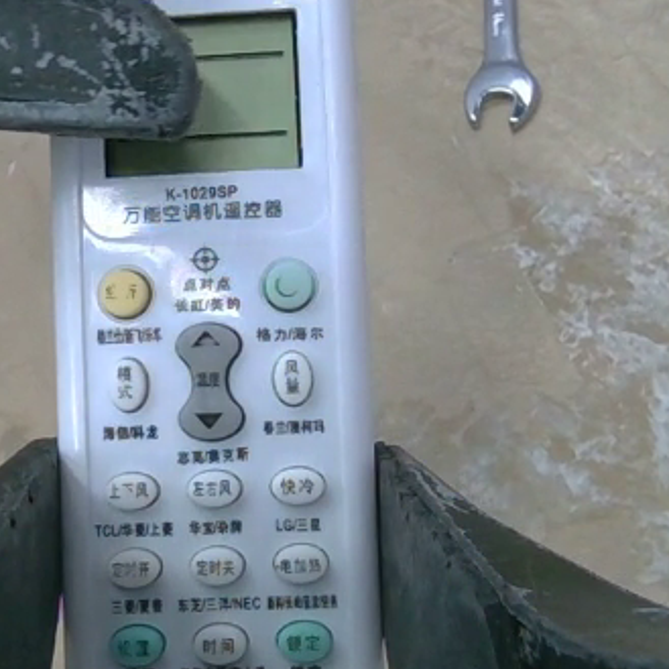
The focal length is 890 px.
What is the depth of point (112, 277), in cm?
13.3
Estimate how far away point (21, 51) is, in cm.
11.6
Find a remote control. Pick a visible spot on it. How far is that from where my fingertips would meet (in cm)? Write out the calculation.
Where the fingertips would meet: at (224, 466), depth ≈ 14.8 cm
Remote control: at (216, 409), depth ≈ 13.0 cm
Ahead = object depth - fingertip depth = 13.0 - 14.8 = -1.8 cm
Right of the fingertips ≈ -0.1 cm
Down from the fingertips ≈ -1.1 cm
Straight-line distance = √(ahead² + right² + down²) = √((-1.8)² + (-0.1)² + (-1.1)²) = 2.1 cm
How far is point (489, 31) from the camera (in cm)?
31.3
